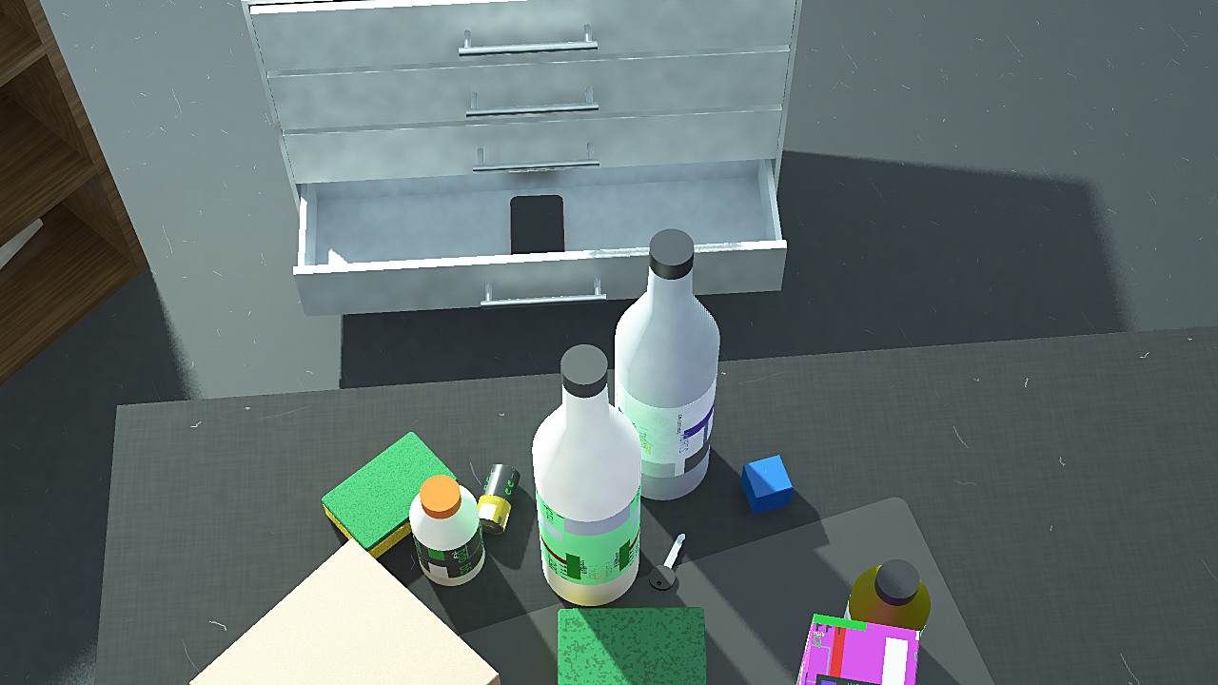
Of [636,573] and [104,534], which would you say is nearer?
[636,573]

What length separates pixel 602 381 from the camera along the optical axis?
1.085 metres

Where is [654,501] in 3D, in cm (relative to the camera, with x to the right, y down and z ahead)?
(3.6, 12.8, 136.8)

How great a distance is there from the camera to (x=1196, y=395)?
1.418m

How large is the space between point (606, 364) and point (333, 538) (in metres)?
0.374

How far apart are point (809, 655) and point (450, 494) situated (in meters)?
0.306

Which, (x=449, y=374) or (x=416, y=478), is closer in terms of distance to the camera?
(x=416, y=478)

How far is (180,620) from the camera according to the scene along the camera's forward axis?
131.6 cm

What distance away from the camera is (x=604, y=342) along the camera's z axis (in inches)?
92.42

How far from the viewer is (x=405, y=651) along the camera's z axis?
1247mm

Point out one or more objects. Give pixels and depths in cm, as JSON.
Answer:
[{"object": "bottle", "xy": [447, 531], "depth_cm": 126.1}]

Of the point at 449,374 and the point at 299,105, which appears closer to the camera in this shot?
the point at 299,105

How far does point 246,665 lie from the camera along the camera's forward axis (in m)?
1.242

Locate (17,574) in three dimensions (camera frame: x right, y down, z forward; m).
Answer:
(-0.755, 0.296, 2.168)

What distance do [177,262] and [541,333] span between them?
0.536 m

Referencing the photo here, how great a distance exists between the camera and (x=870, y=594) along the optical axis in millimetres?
1207

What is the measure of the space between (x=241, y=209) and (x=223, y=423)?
111.4 centimetres

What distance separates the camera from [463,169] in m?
2.205
